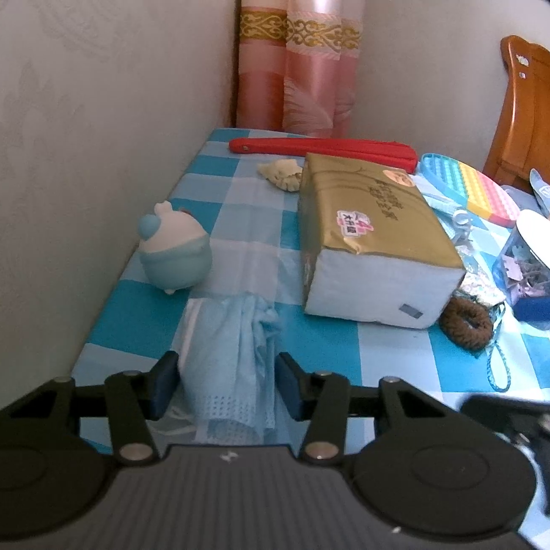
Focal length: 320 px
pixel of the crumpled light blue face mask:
(232, 360)
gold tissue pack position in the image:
(372, 237)
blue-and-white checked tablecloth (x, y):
(317, 339)
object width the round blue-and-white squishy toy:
4.4 cm
